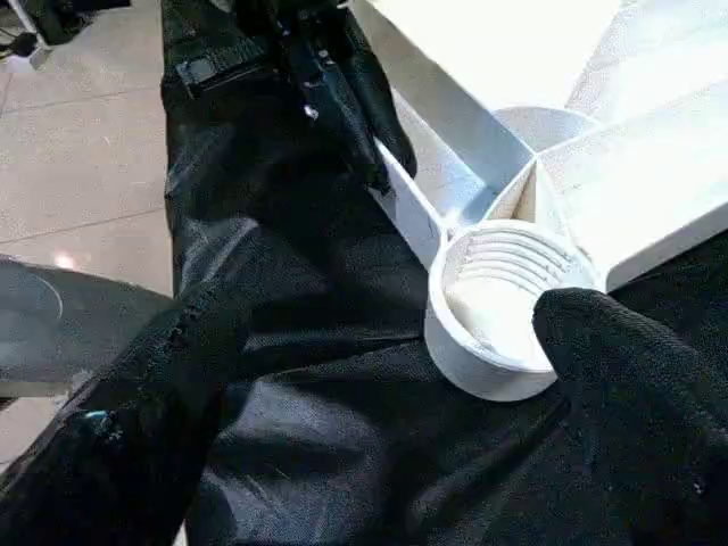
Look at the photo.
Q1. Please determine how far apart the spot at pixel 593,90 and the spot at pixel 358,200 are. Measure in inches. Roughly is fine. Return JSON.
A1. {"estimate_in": 6}

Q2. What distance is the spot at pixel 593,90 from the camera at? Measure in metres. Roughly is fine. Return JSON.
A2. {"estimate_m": 0.24}

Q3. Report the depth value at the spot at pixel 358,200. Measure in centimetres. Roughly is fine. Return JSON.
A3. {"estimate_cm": 21}

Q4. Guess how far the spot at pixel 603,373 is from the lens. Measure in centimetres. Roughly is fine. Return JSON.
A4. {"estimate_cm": 8}

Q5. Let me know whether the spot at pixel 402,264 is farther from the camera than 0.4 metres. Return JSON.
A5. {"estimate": false}

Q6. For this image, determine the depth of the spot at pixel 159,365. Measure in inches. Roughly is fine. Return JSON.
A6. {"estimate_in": 3}

